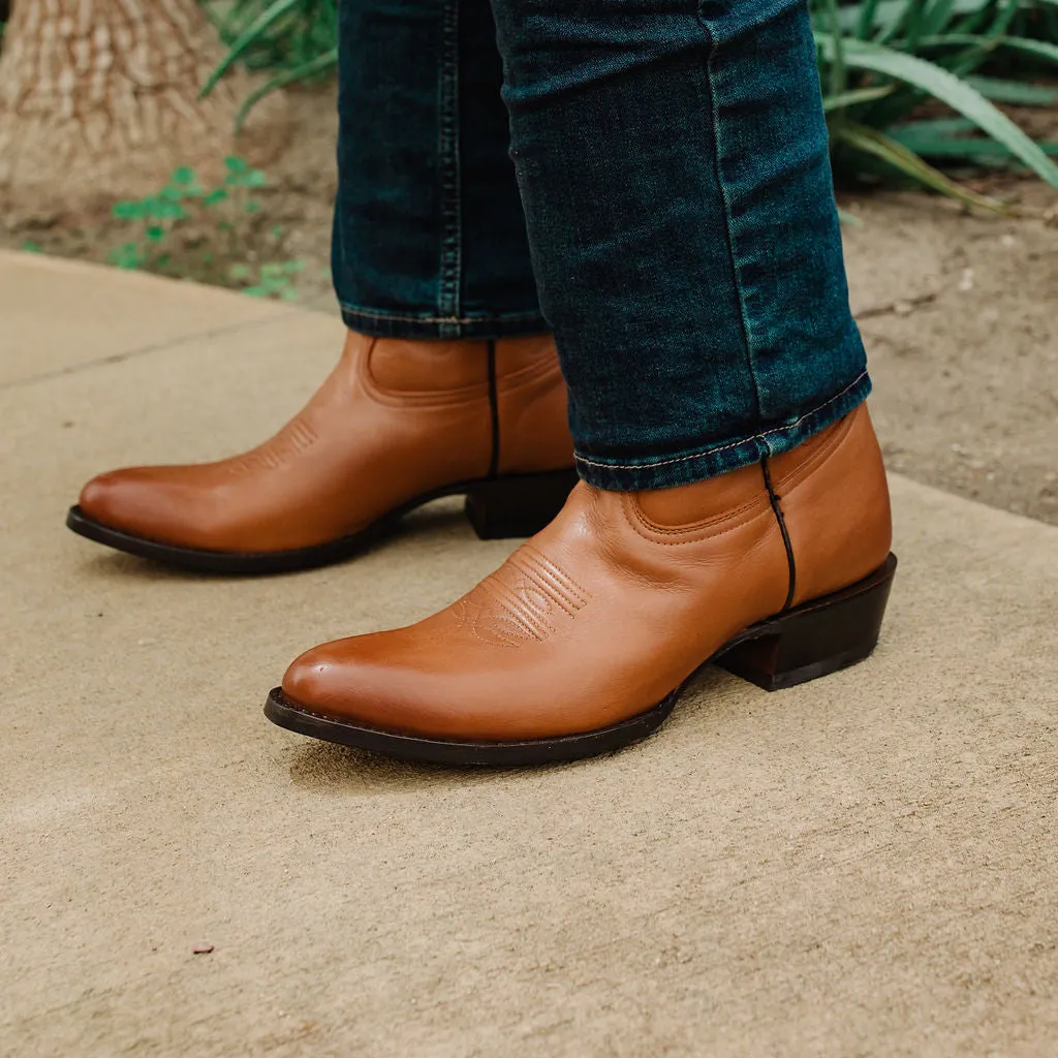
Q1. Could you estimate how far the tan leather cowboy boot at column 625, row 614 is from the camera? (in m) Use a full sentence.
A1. The image puts the tan leather cowboy boot at column 625, row 614 at a depth of 0.887m.

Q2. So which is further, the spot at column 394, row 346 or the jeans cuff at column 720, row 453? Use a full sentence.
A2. Of the spot at column 394, row 346 and the jeans cuff at column 720, row 453, the one farther from the camera is the spot at column 394, row 346.

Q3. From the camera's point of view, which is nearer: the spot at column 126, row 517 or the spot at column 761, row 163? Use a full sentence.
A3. Checking the spot at column 126, row 517 against the spot at column 761, row 163, the one with less depth is the spot at column 761, row 163.

